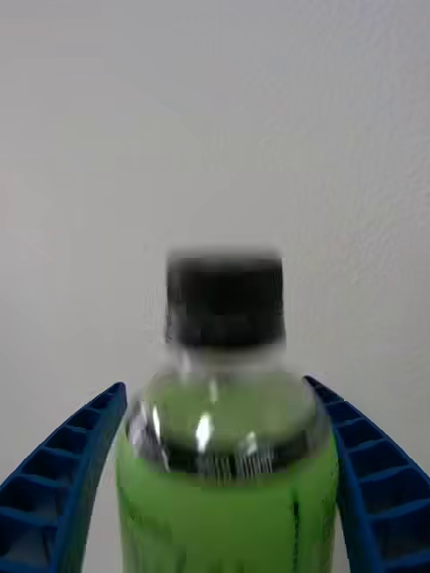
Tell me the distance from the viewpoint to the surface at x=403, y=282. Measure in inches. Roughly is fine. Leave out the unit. 10
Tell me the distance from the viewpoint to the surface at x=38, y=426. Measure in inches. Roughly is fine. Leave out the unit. 14
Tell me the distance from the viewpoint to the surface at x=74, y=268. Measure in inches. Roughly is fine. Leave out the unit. 12
